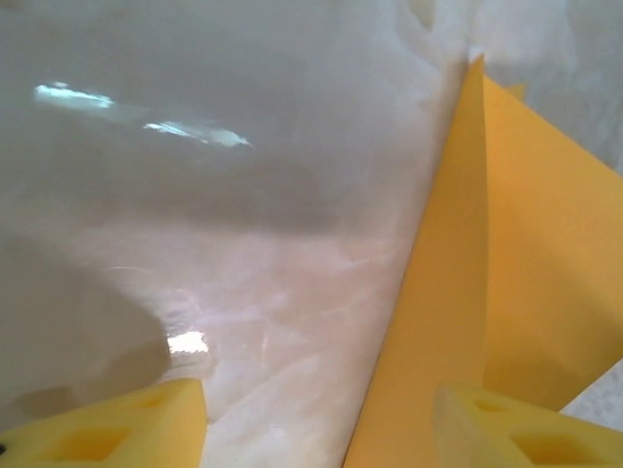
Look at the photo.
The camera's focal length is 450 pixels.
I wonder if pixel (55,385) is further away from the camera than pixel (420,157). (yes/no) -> no
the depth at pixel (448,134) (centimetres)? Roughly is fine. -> 13 centimetres
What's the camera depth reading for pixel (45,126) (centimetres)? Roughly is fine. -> 7 centimetres
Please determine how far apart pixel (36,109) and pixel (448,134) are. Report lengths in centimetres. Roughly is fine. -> 10 centimetres
